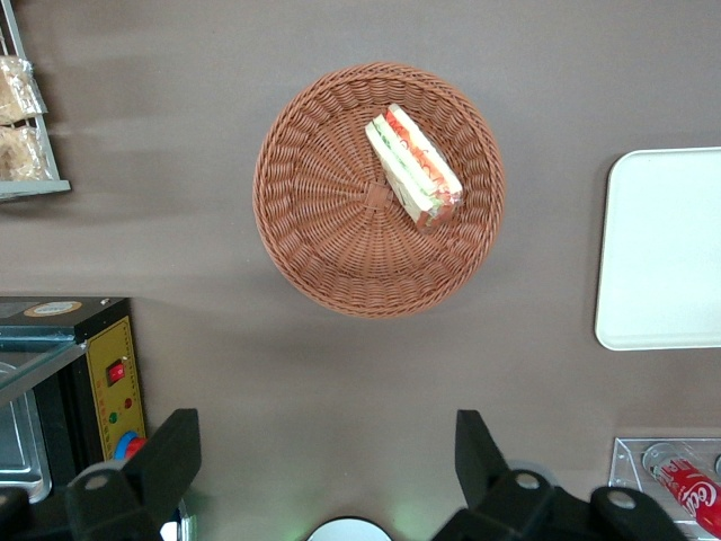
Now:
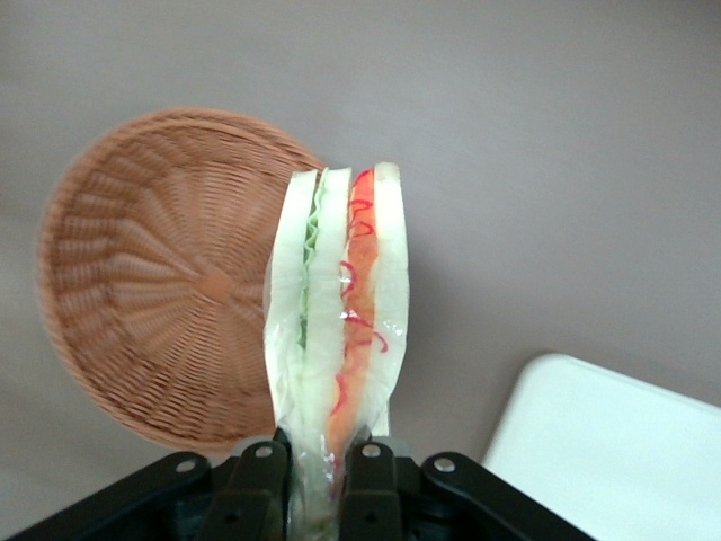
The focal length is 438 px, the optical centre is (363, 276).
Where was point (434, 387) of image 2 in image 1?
[548, 210]
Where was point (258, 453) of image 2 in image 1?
on the gripper
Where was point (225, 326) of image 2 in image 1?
[391, 223]
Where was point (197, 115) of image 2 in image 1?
[337, 75]
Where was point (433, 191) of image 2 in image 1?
[502, 70]
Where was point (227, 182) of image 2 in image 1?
[359, 120]
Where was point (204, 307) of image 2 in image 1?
[372, 216]
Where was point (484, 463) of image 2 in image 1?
[602, 251]
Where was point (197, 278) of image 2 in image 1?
[360, 198]
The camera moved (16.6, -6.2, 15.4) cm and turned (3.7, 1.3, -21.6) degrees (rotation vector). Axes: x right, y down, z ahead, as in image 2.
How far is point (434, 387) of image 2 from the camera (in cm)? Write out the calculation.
Same point in image 1: (548, 210)
Lens distortion: small
Corrected for the turn = (548, 210) rotated by (-3.7, -1.3, 21.6) degrees = (542, 308)
Disparity in x = 542 - 434 = 108 px
Pixels from centre = 542 - 363 = 179 px
Depth = (focal length * move right - pixels from centre * move ahead) / disparity = (438 * 16.6 - 179 * 15.4) / 108 = (7270.8 - 2756.6) / 108 = 4514.2 / 108 = 41.8 cm
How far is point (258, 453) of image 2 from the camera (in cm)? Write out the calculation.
Same point in image 1: it moves with the camera, so can't triangulate
Depth by eye ≈ 11.5 cm
